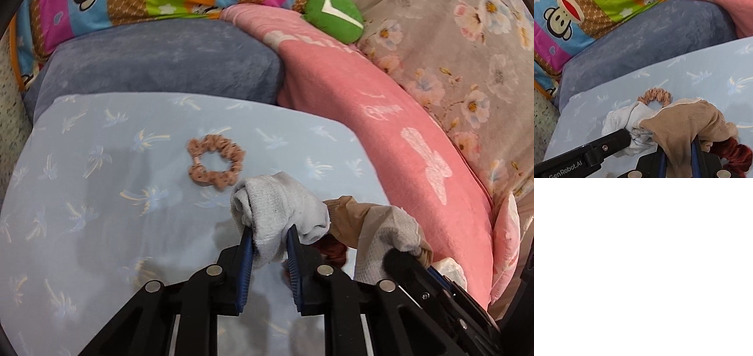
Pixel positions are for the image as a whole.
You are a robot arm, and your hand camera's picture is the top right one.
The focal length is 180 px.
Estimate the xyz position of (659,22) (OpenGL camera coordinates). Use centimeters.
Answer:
(5.6, 26.6, -69.5)

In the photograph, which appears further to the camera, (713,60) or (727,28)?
(727,28)

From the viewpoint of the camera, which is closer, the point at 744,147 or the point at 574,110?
the point at 744,147

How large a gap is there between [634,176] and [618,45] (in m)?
0.666

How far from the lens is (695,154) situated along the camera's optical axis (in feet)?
0.310

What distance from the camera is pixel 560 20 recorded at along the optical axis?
0.760 metres

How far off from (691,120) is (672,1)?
2.713 feet

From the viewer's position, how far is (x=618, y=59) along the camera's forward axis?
60.3 cm

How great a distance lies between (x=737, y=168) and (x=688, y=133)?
10.5 cm

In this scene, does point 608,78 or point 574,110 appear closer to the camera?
point 574,110

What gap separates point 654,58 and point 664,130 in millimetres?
492

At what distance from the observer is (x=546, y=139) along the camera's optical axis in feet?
2.660

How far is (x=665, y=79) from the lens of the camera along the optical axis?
38.0 cm

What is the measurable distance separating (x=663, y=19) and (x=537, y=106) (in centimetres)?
71.8

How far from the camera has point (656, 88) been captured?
1.130ft

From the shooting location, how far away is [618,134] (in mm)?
160

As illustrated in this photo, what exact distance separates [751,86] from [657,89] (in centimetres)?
16.9

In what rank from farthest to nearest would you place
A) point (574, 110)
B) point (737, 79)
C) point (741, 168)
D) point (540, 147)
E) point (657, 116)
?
point (540, 147)
point (574, 110)
point (737, 79)
point (741, 168)
point (657, 116)

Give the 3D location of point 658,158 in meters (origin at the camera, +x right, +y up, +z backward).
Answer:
(0.007, -0.037, -0.094)

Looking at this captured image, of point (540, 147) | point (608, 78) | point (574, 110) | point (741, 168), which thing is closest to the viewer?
point (741, 168)

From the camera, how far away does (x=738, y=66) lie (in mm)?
301

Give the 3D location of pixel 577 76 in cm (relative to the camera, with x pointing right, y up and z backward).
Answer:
(-25.4, 4.8, -66.4)

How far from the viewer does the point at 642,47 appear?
1.976ft
